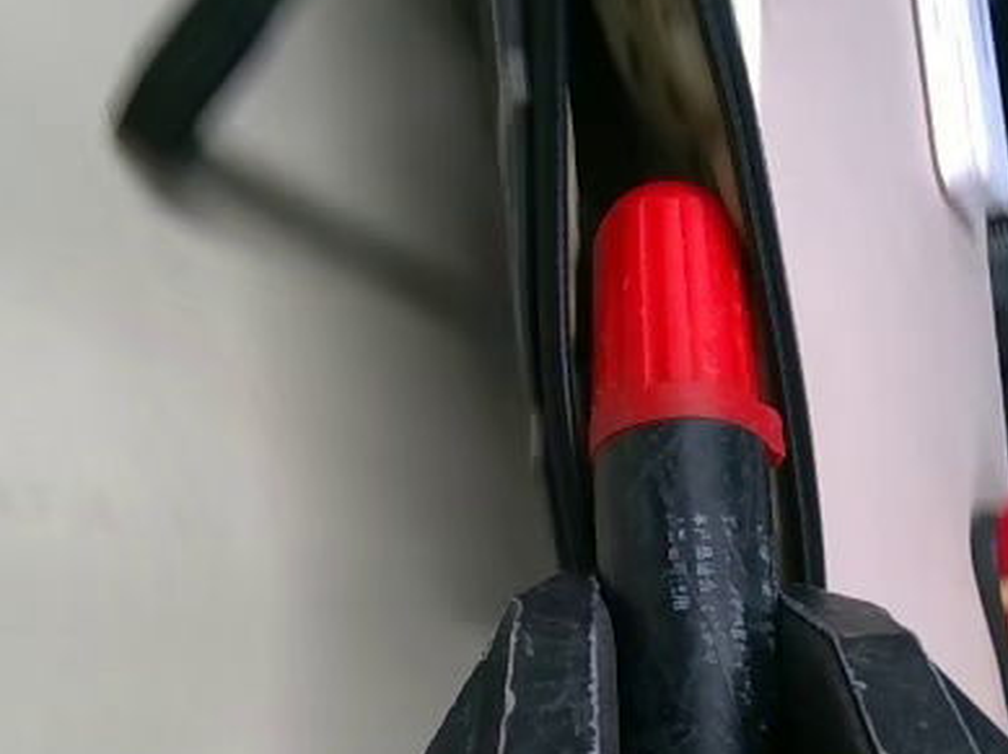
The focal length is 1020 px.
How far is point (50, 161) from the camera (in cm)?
12.5
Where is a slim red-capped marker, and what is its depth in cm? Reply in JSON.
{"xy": [677, 395], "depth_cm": 9.9}
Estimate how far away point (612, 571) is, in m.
0.094
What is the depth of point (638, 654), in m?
0.086
